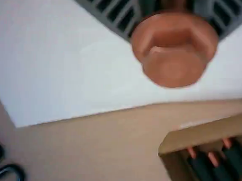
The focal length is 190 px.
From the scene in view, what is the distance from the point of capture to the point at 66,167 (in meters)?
0.311

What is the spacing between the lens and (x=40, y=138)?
318 millimetres

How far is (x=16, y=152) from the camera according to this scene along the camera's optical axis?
314mm

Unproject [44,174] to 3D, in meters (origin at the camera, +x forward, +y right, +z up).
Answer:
(0.311, -0.124, -0.136)

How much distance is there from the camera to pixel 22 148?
12.47 inches

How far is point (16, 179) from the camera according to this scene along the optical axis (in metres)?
0.298

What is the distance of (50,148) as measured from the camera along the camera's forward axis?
315 mm

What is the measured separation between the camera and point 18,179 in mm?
298

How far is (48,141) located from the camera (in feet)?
1.037

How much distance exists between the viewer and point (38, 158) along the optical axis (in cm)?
31.5

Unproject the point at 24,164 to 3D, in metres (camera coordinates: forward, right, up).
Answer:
(0.310, -0.155, -0.120)

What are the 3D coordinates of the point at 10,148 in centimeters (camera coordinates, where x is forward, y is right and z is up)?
(31.4, -18.0, -9.4)
